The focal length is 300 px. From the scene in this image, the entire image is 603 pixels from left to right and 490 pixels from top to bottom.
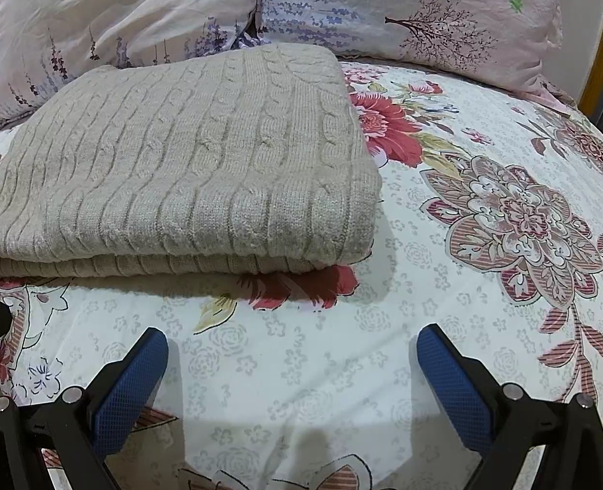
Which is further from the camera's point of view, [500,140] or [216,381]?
[500,140]

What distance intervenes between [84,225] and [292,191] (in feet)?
0.27

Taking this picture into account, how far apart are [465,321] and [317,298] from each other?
68 millimetres

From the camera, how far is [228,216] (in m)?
0.10

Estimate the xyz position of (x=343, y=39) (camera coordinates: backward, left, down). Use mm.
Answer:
(-282, -50, -234)

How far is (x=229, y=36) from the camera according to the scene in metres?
0.27

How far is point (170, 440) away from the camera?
84mm

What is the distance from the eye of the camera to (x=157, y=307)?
0.383 feet

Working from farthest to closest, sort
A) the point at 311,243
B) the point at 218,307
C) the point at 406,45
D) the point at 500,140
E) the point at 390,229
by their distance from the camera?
the point at 406,45 > the point at 500,140 > the point at 390,229 > the point at 218,307 > the point at 311,243

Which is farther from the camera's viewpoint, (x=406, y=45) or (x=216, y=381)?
(x=406, y=45)

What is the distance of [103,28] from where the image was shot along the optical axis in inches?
8.49

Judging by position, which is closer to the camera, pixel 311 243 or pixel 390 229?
pixel 311 243

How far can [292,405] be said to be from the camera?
94mm

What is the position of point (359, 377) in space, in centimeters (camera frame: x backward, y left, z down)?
(-10.1, -2.2, 4.9)

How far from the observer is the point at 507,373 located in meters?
0.10

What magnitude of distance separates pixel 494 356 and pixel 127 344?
6.19 inches

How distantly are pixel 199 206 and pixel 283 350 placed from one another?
0.06 meters

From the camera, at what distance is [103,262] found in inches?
4.44

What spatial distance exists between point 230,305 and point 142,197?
0.183ft

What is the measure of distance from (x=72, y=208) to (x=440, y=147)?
0.23 m

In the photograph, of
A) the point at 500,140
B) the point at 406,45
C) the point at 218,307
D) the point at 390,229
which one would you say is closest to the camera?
the point at 218,307

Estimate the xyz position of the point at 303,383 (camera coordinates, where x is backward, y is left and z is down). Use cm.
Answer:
(-9.9, -0.1, 4.9)

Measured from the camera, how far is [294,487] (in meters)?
0.08
